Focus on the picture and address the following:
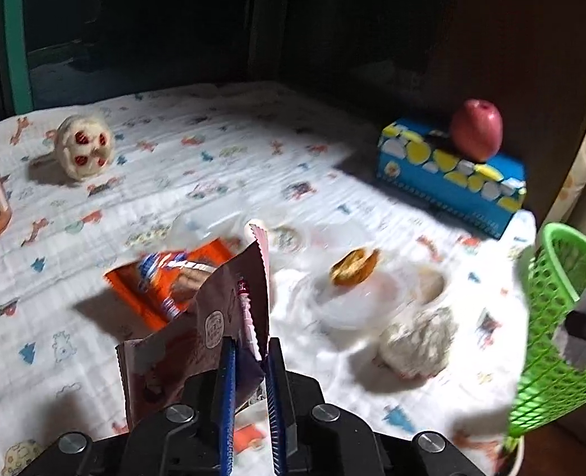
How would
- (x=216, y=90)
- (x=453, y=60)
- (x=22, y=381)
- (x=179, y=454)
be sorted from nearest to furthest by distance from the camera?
(x=179, y=454) → (x=22, y=381) → (x=453, y=60) → (x=216, y=90)

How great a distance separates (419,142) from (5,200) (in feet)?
1.761

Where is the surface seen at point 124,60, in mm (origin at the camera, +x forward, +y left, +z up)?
(563, 318, 361)

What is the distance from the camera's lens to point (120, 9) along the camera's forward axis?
49.1 centimetres

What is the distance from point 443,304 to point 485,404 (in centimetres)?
9.8

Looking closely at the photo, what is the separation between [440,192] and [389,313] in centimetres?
27.4

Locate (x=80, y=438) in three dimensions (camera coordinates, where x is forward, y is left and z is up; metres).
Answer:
(0.054, 0.044, -0.043)

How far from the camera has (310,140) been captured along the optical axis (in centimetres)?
59.8

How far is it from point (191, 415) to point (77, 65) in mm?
660

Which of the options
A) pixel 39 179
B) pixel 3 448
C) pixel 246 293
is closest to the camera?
pixel 246 293

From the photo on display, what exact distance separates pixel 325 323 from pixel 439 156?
0.298 metres

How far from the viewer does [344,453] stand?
0.059m

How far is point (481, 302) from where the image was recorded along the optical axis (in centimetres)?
33.8

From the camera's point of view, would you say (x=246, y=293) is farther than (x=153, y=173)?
No

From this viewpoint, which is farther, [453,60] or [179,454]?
[453,60]

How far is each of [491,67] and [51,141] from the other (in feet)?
2.483

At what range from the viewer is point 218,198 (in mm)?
413

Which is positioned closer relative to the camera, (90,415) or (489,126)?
(90,415)

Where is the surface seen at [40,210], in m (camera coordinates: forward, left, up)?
(0.341, 0.306, 0.040)

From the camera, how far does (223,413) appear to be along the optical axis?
0.238 feet

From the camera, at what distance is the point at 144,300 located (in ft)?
0.760

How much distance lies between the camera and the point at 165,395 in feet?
0.443

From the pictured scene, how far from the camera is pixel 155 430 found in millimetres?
62
